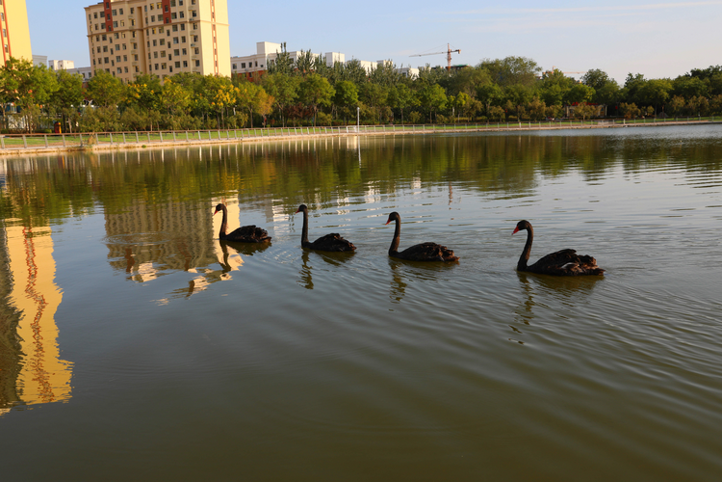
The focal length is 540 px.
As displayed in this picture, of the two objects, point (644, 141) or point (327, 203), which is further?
point (644, 141)

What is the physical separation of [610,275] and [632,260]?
105 cm

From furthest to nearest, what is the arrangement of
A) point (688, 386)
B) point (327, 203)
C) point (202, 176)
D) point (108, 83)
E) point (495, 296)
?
point (108, 83)
point (202, 176)
point (327, 203)
point (495, 296)
point (688, 386)

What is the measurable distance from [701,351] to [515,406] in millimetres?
2274

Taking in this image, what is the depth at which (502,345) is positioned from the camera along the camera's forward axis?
5.78 metres

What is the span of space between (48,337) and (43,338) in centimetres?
5

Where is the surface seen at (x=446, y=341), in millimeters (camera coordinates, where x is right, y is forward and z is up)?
(930, 5934, -1098)

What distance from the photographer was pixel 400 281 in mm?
8359

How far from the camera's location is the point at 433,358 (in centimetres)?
553

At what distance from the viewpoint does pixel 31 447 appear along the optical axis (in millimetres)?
4207

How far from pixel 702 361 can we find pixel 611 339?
85 cm

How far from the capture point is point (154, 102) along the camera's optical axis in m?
70.2

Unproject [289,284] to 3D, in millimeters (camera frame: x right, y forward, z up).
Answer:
(-1120, 8484, -684)

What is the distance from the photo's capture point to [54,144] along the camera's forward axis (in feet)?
160

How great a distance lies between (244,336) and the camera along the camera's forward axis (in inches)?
248

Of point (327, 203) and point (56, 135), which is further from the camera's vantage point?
point (56, 135)

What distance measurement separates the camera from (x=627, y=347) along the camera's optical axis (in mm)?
5594

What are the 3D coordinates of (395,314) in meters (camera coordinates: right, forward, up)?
(0.43, 6.89, -0.93)

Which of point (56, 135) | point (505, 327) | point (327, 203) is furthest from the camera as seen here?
point (56, 135)

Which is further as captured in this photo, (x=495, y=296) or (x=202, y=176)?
(x=202, y=176)

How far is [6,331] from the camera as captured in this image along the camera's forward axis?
6.82m

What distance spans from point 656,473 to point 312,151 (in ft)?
147

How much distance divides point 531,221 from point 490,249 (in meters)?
3.12
